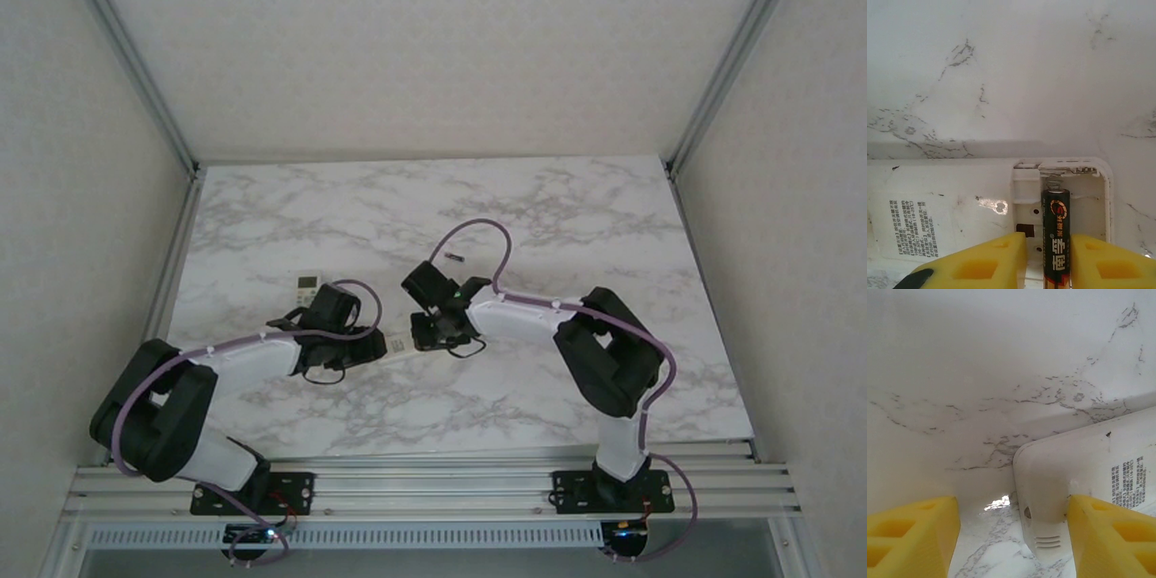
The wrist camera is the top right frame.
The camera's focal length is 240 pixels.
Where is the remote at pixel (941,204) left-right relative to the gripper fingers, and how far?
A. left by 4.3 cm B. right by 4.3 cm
A. left by 4.3 cm
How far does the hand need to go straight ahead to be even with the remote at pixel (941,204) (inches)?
0.4 in
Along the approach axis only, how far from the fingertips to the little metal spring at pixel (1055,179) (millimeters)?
14 mm
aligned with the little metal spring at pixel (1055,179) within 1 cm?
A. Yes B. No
B. No
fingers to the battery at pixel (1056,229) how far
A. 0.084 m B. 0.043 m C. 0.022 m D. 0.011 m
D. 0.011 m
